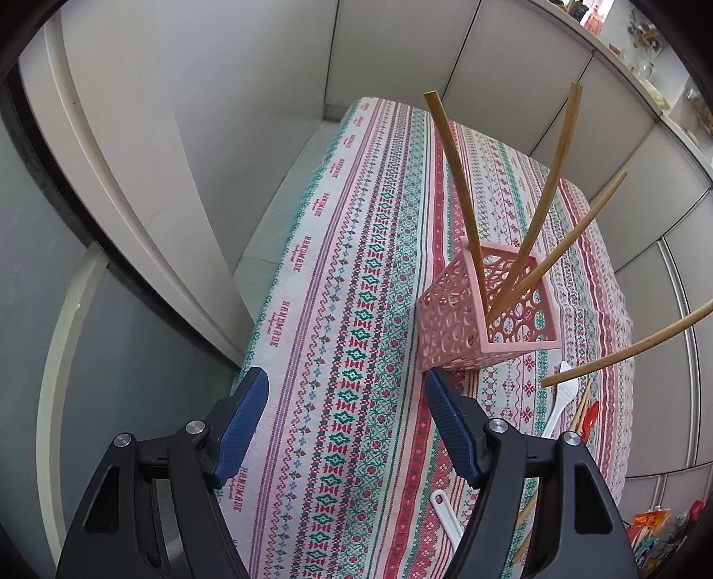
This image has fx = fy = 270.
Let me know the depth of the white spoon @ (559, 407). about 229 mm
The spot at (221, 155): less than 600 mm from camera? (Y/N) Y
In terms of distance from the camera, by what margin does the spot at (420, 356) exceed the pink basket @ (453, 320)? about 58 mm
Distance between the white spoon @ (559, 407) and the patterned tablecloth @ (338, 312) please about 278 mm
Guess how far the patterned tablecloth @ (338, 312) is from the lens. about 241 mm
